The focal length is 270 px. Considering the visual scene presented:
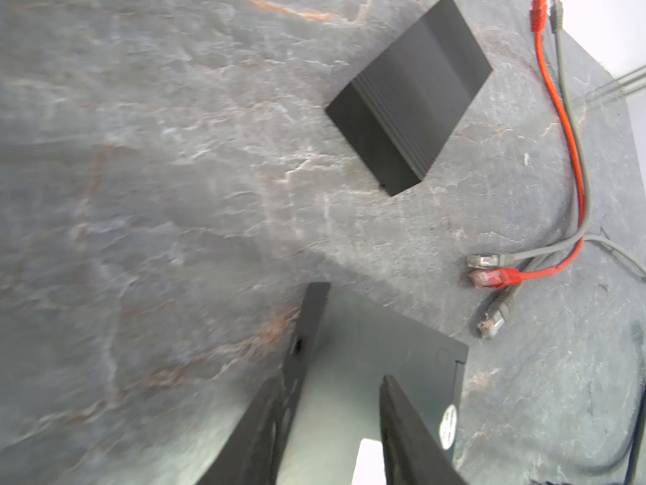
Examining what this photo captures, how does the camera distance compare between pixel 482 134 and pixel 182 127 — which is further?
pixel 482 134

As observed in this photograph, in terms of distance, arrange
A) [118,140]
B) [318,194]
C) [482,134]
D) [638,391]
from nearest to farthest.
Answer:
[118,140]
[318,194]
[482,134]
[638,391]

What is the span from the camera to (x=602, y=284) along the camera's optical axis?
327 millimetres

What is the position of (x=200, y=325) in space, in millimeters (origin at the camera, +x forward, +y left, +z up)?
(119, 53, -33)

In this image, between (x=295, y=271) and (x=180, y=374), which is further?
(x=295, y=271)

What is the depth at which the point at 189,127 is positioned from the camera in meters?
0.127

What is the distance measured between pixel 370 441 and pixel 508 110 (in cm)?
30.9

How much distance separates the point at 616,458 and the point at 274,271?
412 mm

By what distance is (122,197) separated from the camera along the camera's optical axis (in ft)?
0.367

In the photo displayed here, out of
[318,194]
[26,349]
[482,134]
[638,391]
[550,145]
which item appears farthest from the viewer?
[638,391]

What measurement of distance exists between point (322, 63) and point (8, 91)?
0.144m

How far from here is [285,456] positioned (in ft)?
0.319

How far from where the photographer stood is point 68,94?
0.108m

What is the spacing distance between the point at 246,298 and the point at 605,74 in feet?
2.245

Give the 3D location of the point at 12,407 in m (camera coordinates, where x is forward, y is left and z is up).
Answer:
(0.091, 0.101, -0.050)

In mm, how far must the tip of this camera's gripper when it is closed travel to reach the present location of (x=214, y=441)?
58

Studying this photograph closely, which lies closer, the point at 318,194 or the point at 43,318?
the point at 43,318

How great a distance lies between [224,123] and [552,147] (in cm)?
36.6

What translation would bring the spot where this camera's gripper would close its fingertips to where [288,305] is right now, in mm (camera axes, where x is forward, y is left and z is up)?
(44, 18, 20)

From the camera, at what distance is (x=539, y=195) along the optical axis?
0.282m

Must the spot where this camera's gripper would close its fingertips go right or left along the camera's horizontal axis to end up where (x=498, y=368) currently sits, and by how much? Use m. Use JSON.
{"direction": "right", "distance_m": 0.135}

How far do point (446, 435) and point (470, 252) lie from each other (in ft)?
0.415

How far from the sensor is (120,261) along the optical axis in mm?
109

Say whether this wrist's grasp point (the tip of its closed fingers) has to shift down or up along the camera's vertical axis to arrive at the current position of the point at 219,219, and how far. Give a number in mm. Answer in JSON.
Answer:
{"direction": "up", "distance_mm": 60}

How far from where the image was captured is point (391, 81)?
156 mm

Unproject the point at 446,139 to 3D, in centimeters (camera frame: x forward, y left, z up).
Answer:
(17.3, -7.9, 6.1)

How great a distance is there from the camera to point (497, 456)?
0.197m
